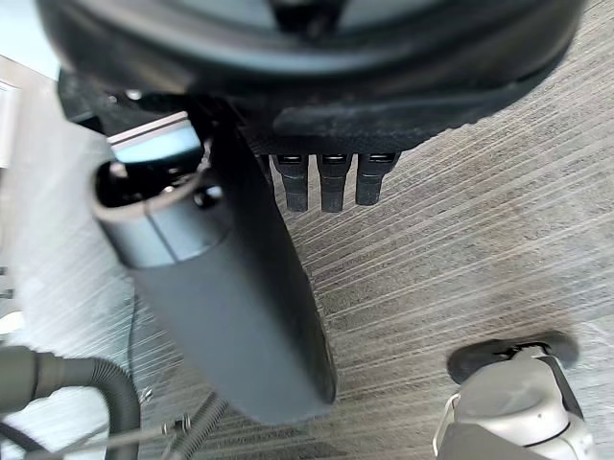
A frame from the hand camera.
**Estimate the depth separation of the spot at pixel (421, 346) relative to the spot at pixel (258, 200). Report lengths in cm. Digits only.**
52.5

**How far back from the lens is the spot at pixel (338, 208)? Report lengths in cm. Digits only.**
18.4

**Give me the range from the camera to the spot at pixel (570, 402). Report lengths in cm. Digits only.**
28.5

**What's the range from the camera to the spot at pixel (403, 253)? Report lengths in cm. Digits only.**
63.2

**Camera distance of the spot at pixel (353, 346)? Report lengths in cm. Digits only.**
66.1

